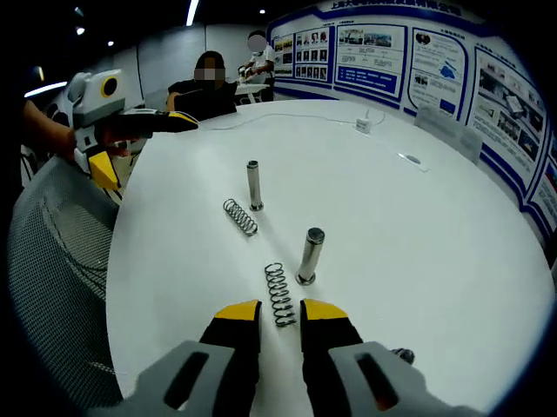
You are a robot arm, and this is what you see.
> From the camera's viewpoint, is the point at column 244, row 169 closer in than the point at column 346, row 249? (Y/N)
N.
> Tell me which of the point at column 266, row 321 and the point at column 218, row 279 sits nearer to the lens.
The point at column 266, row 321 is in front.
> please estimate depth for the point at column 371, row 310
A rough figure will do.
Its depth is about 12 cm.
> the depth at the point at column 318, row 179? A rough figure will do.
Approximately 26 cm.
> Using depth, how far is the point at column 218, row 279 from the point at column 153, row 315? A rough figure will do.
Somewhere around 7 cm.
